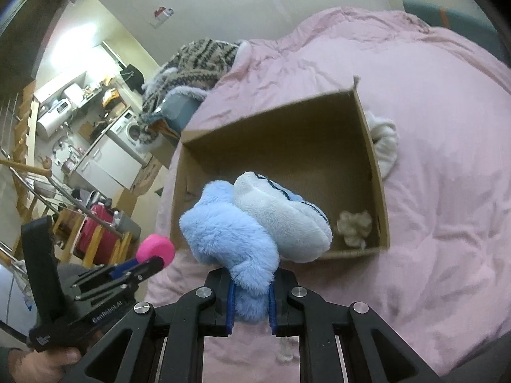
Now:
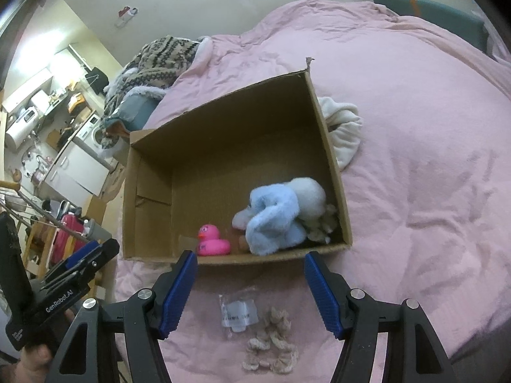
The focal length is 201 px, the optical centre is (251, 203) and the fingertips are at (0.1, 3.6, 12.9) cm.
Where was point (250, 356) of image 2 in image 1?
[286, 348]
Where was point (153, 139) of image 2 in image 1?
[205, 140]
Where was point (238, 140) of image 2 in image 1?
[285, 147]
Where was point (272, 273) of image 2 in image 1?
[314, 272]
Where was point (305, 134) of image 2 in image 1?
[348, 146]
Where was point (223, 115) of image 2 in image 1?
[275, 124]
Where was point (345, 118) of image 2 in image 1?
[384, 133]
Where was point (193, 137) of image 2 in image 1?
[244, 141]
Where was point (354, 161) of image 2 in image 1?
[391, 174]
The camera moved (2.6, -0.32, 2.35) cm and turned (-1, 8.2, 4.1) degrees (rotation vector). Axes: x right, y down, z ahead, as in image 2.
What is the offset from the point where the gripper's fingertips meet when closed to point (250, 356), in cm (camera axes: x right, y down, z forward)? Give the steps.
Match in image 1: (286, 348)
Lens distortion: too large to triangulate
Depth ≈ 17.6 cm
Right of the camera ≈ -0.1 cm
Down from the camera ≈ 17.0 cm
From the fingertips = (right, down, depth) − fingertips = (-0.1, 17.0, 17.6) − (0.1, 3.6, 12.9) = (-0.2, 13.4, 4.7) cm
Between the fingers? no
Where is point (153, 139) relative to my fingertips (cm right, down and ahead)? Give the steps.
Match in image 1: (205, 140)
Lens distortion: too large to triangulate
Depth ≈ 27.2 cm
Right of the camera ≈ -15.0 cm
Down from the camera ≈ -9.8 cm
From the fingertips = (right, down, depth) − fingertips = (-15.0, -9.8, 27.2) − (0.1, 3.6, 12.9) = (-15.1, -13.4, 14.3) cm
Between the fingers? no
